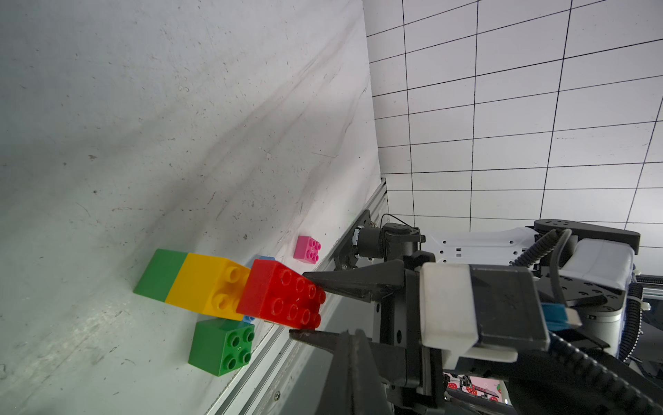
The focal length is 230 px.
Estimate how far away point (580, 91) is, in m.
0.480
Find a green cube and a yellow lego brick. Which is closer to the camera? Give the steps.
Green cube: pixel (219, 353), depth ≈ 18.7 cm
Yellow lego brick: pixel (210, 281), depth ≈ 14.0 cm
Depths: 14.0 < 18.7
Closer to the camera: yellow lego brick
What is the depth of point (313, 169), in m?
0.381
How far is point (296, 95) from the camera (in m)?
0.335
